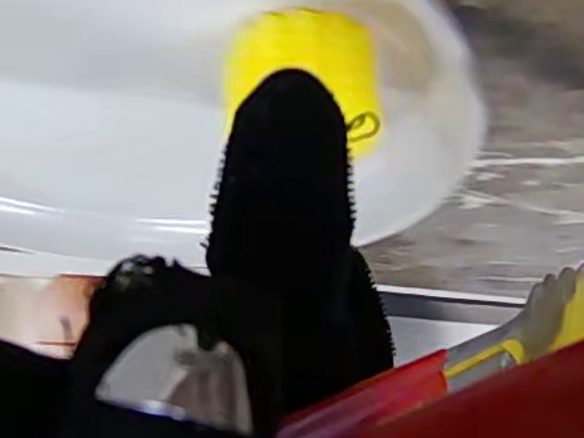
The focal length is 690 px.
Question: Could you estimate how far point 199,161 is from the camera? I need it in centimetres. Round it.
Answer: 28 cm

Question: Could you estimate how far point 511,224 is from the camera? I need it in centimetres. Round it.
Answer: 35 cm

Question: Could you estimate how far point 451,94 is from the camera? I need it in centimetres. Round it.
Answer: 19 cm

